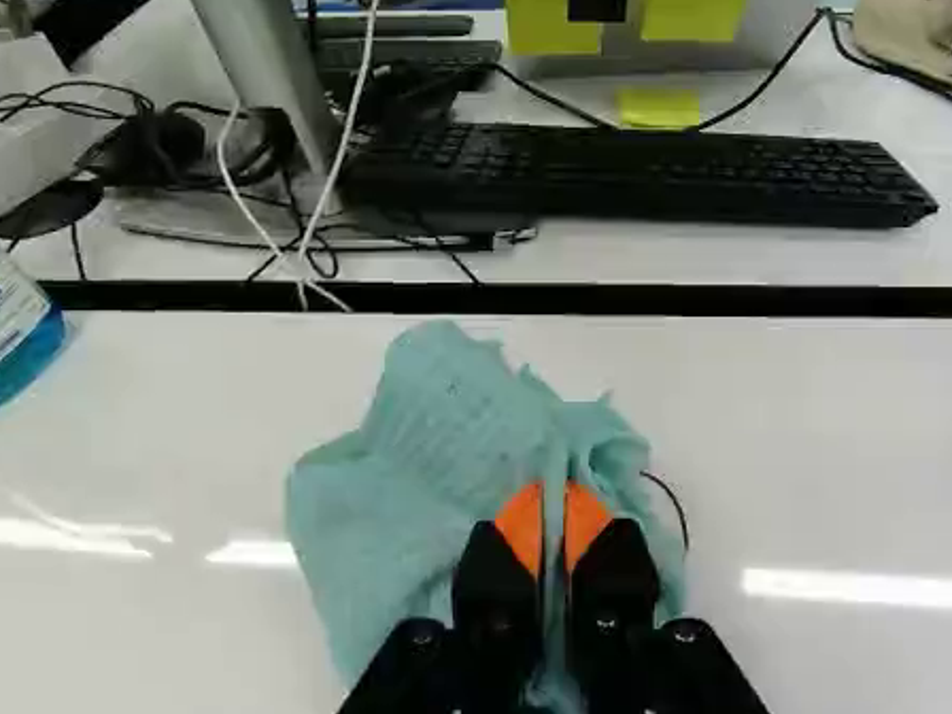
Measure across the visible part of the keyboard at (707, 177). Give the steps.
Actual size ~ 43.4 cm
Edges: (348, 162), (923, 187)
Apparent size = sqrt((923 - 348)**2 + (187 - 162)**2) = 576 px
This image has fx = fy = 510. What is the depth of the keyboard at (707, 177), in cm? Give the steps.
Depth = focal length * actual size / apparent size = 510 * 43.4 / 576 = 38.4 cm
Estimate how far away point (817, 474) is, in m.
0.264
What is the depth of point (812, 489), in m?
0.259
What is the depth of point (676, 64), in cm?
55.9
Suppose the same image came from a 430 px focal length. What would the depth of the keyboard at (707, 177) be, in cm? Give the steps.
Depth = focal length * actual size / apparent size = 430 * 43.4 / 576 = 32.4 cm
